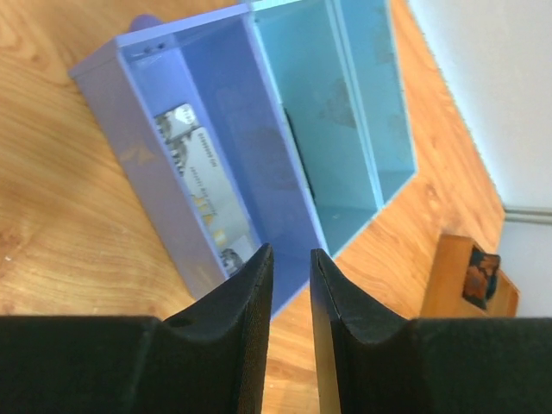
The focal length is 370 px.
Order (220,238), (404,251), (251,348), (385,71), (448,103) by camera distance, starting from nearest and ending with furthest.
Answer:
1. (251,348)
2. (220,238)
3. (385,71)
4. (404,251)
5. (448,103)

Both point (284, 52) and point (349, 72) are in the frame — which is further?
point (284, 52)

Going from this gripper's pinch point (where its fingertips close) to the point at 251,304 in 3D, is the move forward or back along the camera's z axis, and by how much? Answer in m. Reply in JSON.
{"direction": "back", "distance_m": 0.060}

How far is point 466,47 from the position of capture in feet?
1.601

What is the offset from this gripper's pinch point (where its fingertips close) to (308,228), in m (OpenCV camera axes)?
(0.015, -0.006, 0.102)

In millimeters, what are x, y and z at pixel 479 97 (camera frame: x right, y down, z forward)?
(313, -169, 556)

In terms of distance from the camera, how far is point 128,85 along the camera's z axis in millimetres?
163

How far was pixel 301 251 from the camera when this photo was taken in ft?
0.878

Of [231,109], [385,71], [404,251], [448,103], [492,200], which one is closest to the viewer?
[231,109]

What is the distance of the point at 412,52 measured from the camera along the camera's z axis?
460mm

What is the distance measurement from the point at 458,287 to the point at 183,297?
41.5 centimetres

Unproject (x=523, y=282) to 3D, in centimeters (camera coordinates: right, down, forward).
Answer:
(53.8, 16.4, 77.6)

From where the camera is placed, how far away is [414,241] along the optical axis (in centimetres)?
50.8

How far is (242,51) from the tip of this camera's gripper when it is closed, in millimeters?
127

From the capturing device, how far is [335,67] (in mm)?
263

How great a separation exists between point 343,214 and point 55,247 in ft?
0.674

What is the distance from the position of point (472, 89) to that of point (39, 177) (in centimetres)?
56.9

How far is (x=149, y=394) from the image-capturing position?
0.108 feet

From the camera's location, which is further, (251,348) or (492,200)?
(492,200)

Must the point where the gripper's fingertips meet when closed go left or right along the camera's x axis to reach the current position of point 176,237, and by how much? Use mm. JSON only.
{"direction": "left", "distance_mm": 66}

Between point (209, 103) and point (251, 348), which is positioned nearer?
point (251, 348)

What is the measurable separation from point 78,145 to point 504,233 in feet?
2.997

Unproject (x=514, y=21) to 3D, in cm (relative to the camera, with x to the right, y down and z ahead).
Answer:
(28.5, -22.2, 42.8)

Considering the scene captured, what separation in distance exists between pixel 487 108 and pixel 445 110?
0.276 ft

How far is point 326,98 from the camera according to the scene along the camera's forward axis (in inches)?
11.04

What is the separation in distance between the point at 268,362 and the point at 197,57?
0.826ft

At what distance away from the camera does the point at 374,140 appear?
0.345 meters
